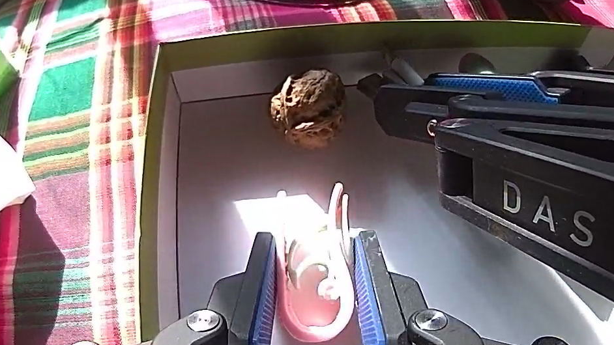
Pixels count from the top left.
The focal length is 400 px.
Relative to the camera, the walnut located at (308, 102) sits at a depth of 135mm.
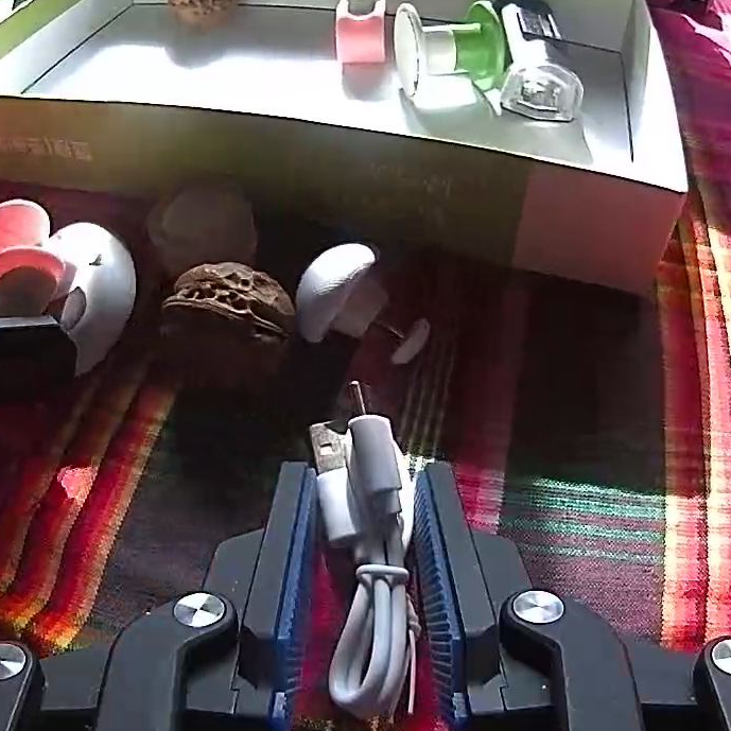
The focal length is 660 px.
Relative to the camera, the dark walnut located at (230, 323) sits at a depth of 132mm.
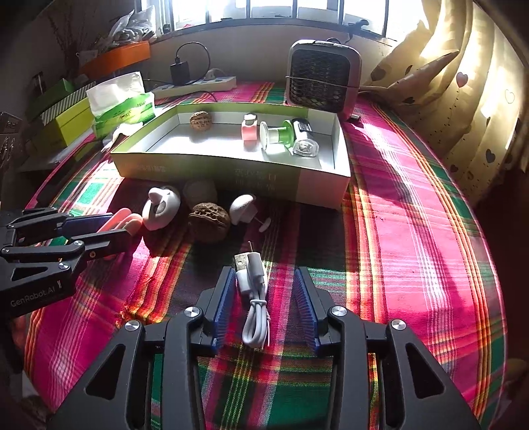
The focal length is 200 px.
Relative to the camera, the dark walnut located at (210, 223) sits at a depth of 130mm.
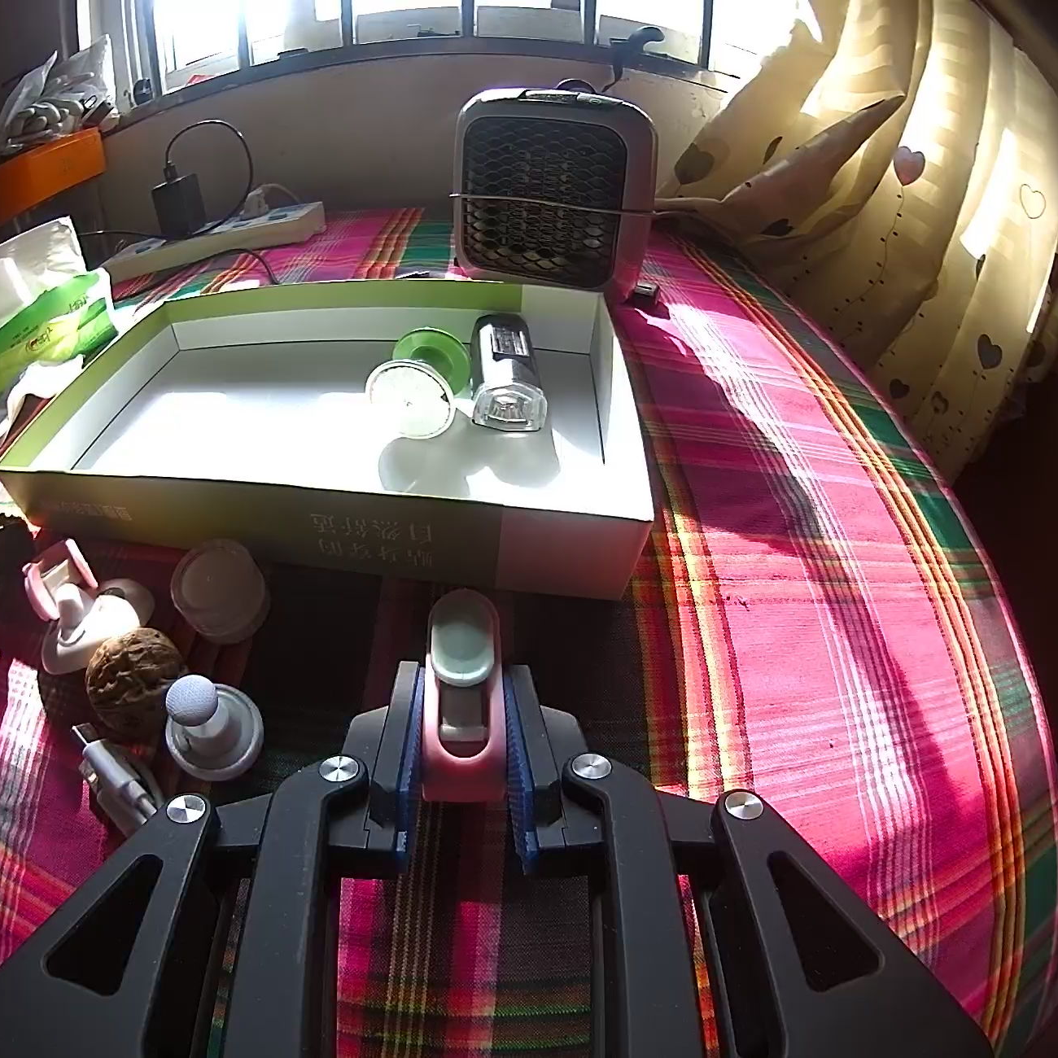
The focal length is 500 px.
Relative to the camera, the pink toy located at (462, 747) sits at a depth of 98mm.
